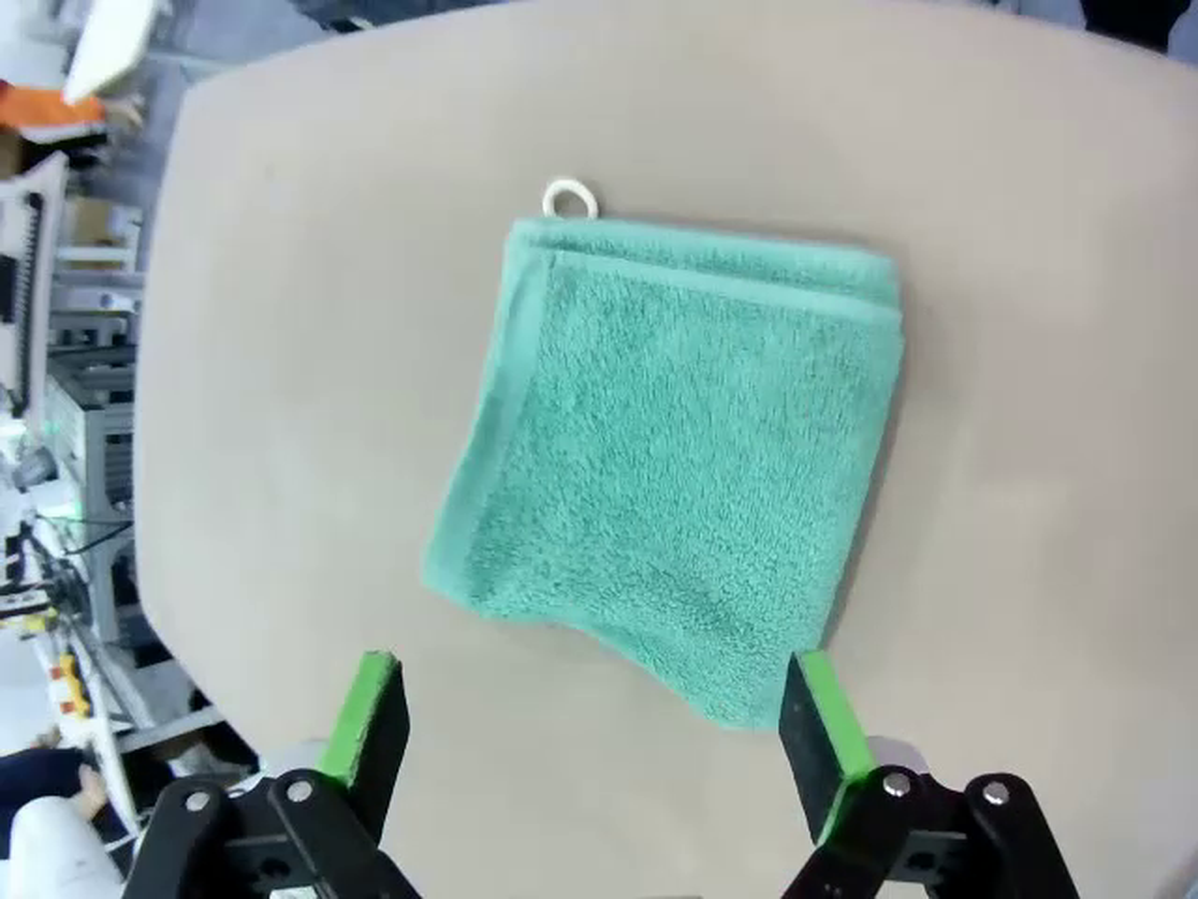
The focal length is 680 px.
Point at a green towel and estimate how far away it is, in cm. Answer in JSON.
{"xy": [676, 461], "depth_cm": 27.0}
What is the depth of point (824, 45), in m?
0.224
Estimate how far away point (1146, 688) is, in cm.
17.8
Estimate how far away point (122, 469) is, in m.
1.334
